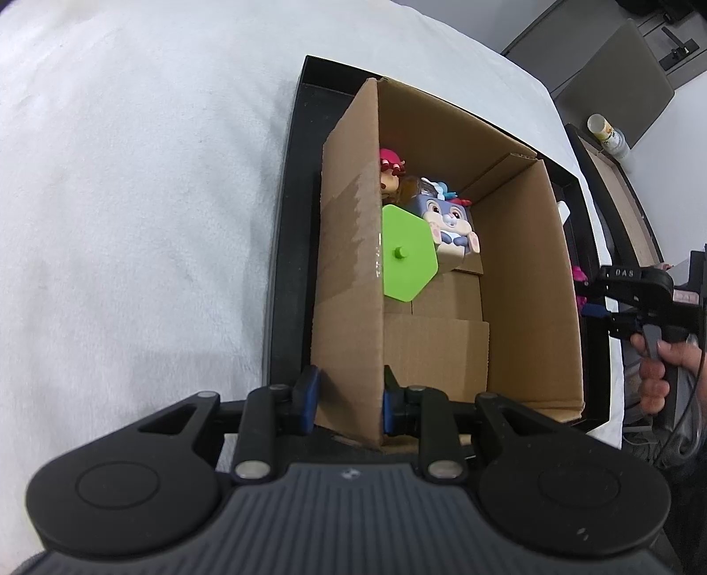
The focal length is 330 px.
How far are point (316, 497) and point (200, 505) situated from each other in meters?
0.02

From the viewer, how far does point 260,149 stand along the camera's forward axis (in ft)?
0.77

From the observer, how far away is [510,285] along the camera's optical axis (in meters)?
0.24

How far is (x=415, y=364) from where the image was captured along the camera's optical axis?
0.727ft

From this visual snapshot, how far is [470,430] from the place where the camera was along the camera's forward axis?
0.301 feet

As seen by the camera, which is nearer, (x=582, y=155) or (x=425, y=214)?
(x=425, y=214)

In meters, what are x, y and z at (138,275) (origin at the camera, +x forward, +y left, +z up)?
(0.179, 0.133, 0.013)

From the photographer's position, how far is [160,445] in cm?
6.1

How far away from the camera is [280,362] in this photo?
0.654 ft

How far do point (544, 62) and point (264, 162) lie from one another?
56.40 inches

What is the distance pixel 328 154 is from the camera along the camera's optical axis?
0.20m

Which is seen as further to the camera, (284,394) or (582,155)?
(582,155)

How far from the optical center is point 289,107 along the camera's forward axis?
0.26 metres

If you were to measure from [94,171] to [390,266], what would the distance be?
22.3cm

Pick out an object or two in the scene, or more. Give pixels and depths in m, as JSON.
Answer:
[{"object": "cardboard box", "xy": [525, 283], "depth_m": 0.222}]

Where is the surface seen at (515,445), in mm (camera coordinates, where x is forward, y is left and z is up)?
(63, -38, -34)

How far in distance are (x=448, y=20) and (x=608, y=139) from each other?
98.5 cm

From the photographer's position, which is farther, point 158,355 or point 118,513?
point 158,355
